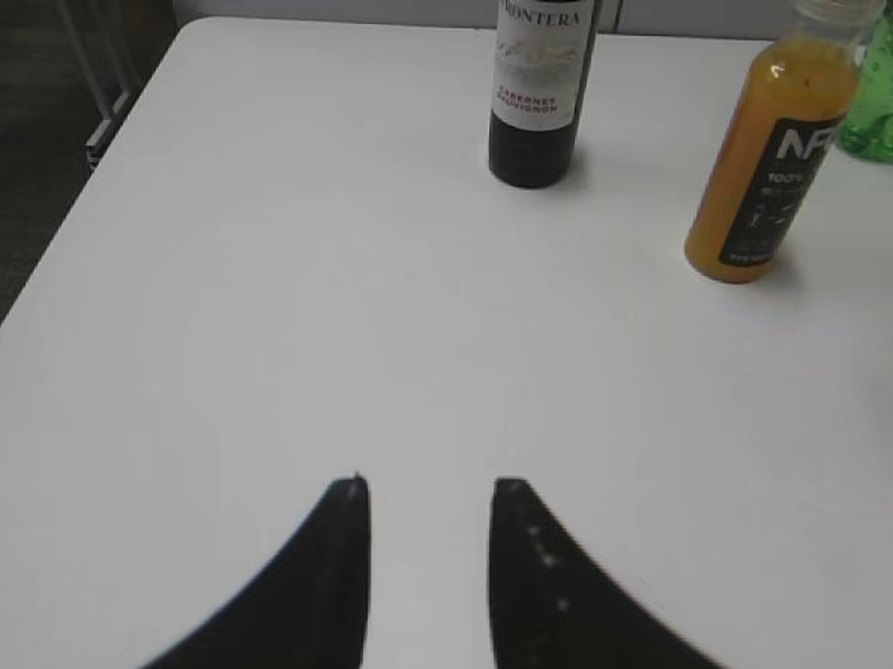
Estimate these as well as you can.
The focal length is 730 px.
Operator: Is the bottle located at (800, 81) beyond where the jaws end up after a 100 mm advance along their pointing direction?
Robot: Yes.
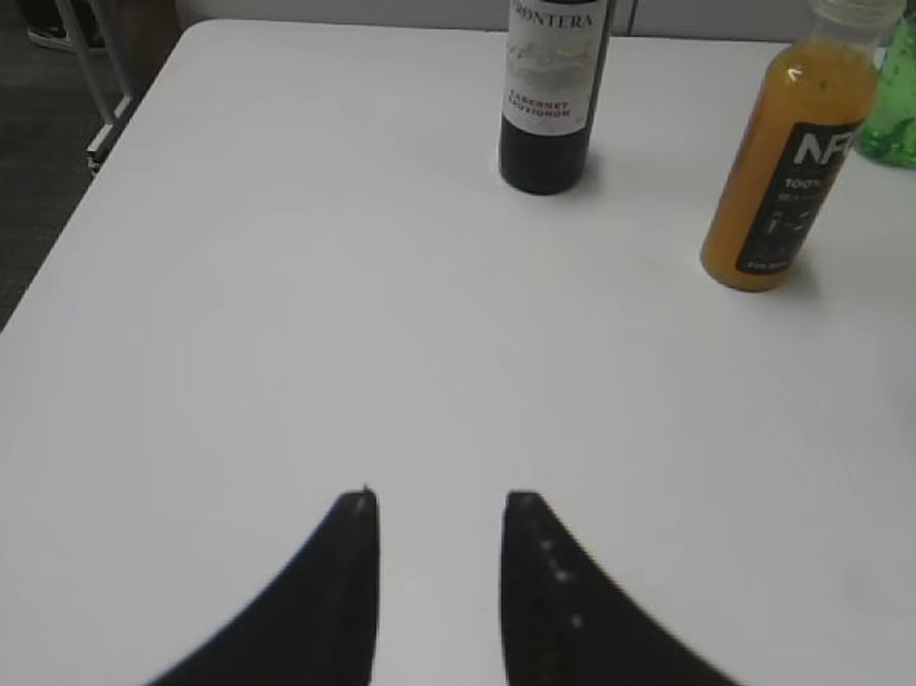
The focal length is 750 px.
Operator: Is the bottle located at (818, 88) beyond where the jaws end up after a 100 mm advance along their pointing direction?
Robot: Yes.
